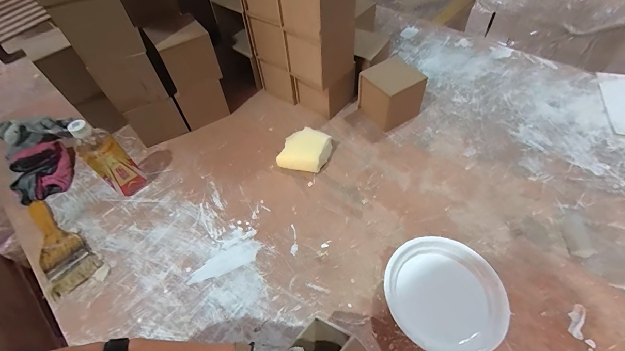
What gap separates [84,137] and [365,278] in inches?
22.05

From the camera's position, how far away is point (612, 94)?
72.8 cm

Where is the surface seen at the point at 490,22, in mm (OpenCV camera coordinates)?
(911, -784, 1521)

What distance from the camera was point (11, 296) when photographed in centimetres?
96.7

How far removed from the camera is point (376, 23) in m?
0.960

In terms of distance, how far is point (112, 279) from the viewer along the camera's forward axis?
54.1cm

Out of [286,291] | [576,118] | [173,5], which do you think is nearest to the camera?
[286,291]

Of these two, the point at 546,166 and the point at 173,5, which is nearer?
the point at 546,166

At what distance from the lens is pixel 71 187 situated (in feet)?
2.225

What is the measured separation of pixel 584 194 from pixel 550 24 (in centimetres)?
127.1

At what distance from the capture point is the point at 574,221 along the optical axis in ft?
1.803

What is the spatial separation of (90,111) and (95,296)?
1.429ft

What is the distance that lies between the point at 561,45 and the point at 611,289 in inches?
56.96

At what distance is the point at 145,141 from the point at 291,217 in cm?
44.1

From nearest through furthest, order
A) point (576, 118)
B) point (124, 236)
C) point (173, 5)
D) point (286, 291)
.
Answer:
1. point (286, 291)
2. point (124, 236)
3. point (576, 118)
4. point (173, 5)

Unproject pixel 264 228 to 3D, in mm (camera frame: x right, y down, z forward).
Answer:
(-94, 105, 585)

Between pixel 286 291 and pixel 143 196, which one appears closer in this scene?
pixel 286 291

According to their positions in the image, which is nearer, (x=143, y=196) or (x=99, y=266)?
(x=99, y=266)

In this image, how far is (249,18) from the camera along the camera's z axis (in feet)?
2.157

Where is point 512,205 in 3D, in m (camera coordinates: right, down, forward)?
(0.390, 0.059, 0.580)

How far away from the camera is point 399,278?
46.4cm

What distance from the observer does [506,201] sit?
0.586 meters

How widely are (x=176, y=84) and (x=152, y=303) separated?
0.448m
